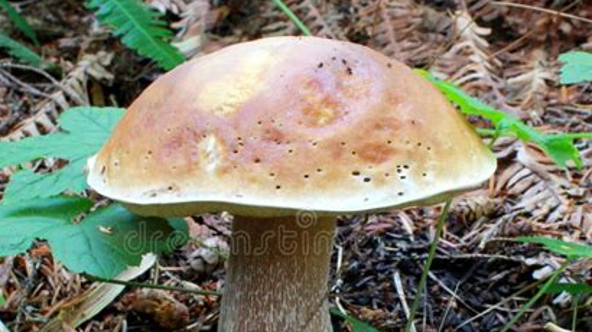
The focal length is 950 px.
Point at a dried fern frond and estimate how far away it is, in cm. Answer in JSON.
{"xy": [65, 95], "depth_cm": 57.0}
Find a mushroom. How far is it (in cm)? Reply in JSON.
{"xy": [285, 197], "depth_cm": 30.5}
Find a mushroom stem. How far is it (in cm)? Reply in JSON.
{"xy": [280, 329], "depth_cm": 37.3}
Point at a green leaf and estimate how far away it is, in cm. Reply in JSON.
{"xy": [74, 234], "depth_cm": 35.6}
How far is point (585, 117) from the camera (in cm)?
50.5
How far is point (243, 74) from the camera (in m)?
0.327
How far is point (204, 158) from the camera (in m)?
0.315
